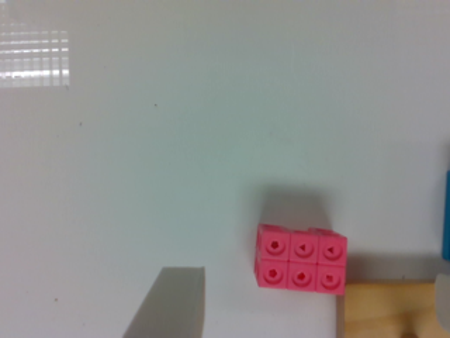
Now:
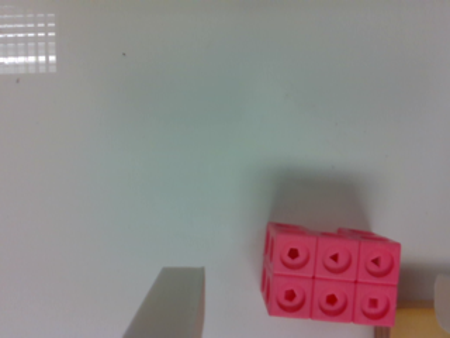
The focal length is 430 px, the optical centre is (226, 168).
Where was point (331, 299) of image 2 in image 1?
[301, 275]
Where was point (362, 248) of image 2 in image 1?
[320, 241]
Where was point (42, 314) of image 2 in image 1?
[98, 290]
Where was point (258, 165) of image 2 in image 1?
[251, 183]
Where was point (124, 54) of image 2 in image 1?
[155, 104]
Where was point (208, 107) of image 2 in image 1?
[215, 142]
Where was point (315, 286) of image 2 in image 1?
[290, 267]
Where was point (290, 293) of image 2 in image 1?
[273, 272]
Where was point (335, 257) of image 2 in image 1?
[303, 247]
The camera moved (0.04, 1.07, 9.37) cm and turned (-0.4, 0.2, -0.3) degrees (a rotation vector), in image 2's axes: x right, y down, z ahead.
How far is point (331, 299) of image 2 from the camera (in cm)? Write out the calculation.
Same point in image 1: (301, 275)
Lens distortion: small
With the camera's turn undone = (301, 275) rotated by (0.4, -0.2, 0.3) degrees = (299, 272)
Parallax in x = 299 − 331 = -32 px
Pixels from centre = 299 − 226 = 73 px
Depth = (focal length × move right − pixels from centre × move ahead) ÷ parallax = (430 × 0.04 − 73 × 9.37) ÷ (-32) = (17.2 − 684.01) ÷ (-32) = -666.81 ÷ (-32) = 20.8 cm
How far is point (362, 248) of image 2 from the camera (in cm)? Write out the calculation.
Same point in image 1: (320, 241)
Lens distortion: small
With the camera's turn undone = (320, 241) rotated by (0.4, -0.2, 0.3) degrees = (318, 238)
Parallax in x = 318 − 362 = -44 px
Pixels from centre = 318 − 226 = 92 px
Depth = (focal length × move right − pixels from centre × move ahead) ÷ parallax = (430 × 0.04 − 92 × 9.37) ÷ (-44) = (17.2 − 862.04) ÷ (-44) = -844.84 ÷ (-44) = 19.2 cm
